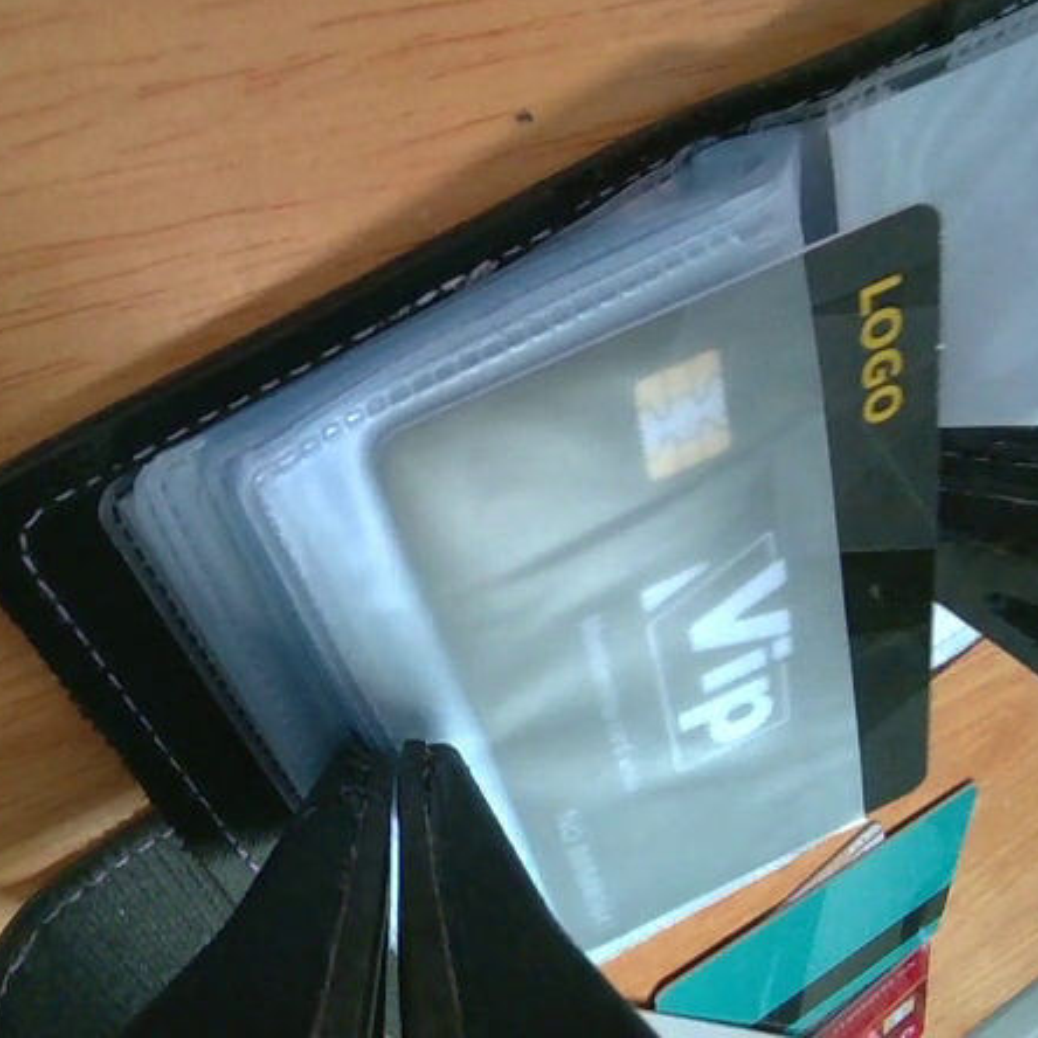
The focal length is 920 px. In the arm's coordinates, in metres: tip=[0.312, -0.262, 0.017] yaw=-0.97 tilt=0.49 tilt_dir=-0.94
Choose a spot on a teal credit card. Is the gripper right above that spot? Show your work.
Teal credit card: pixel (798, 966)
Where the gripper would land: (356, 741)
Gap right in the image ≈ 0.099 m
Gap up in the image ≈ -0.099 m
Image right, in the arm's axes = (cos(yaw), sin(yaw)) = (cos(-0.97), sin(-0.97)) = (0.565, -0.825)
Image up, in the arm's axes = (-sin(yaw), cos(yaw)) = (0.825, 0.565)
Move = gap right · image right + gap up · image up = 0.099 · (0.565, -0.825) + (-0.099) · (0.825, 0.565) = (-0.026, -0.138) m
Goal = tip + move = (0.312, -0.262) + (-0.026, -0.138) = (0.286, -0.400) m
Distance to move = √((-0.026)² + (-0.138)²) = 0.140 m
Lined up (within 0.02 m)? 0.140 ≥ 0.02, so no
